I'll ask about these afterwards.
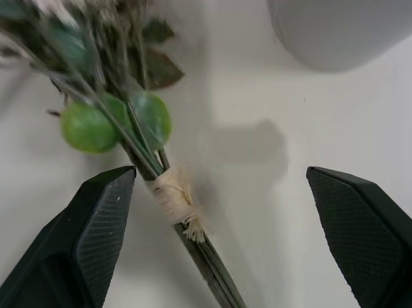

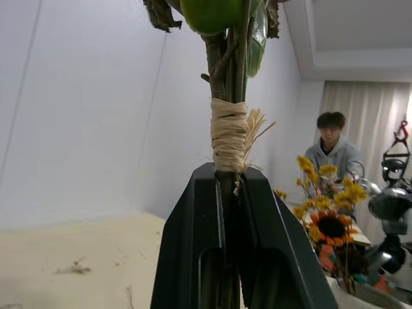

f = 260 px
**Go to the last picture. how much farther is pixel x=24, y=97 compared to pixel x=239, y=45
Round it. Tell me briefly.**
Something like 41 cm.

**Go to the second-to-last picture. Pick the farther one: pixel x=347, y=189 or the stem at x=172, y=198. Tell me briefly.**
The stem at x=172, y=198 sits farther back.

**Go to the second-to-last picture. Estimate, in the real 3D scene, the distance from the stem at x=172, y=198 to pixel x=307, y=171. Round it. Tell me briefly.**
It comes to 6 cm.

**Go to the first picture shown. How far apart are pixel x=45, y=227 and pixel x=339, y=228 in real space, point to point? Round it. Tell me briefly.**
Estimated: 8 cm.

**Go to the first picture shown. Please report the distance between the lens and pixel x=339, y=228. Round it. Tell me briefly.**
Around 8 cm.

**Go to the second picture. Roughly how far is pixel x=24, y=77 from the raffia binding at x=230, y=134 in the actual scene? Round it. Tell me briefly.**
Close to 55 cm.

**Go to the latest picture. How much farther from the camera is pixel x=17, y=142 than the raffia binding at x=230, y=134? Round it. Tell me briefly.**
It's 40 cm deeper.

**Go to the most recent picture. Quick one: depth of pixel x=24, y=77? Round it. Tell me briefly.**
Looks like 48 cm.

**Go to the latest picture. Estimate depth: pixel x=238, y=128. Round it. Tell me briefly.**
It's 8 cm away.

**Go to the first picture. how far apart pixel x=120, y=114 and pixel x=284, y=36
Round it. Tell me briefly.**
Looks like 11 cm.

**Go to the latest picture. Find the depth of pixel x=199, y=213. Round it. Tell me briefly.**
It's 6 cm away.

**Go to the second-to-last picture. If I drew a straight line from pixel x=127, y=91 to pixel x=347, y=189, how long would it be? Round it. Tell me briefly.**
roughly 10 cm

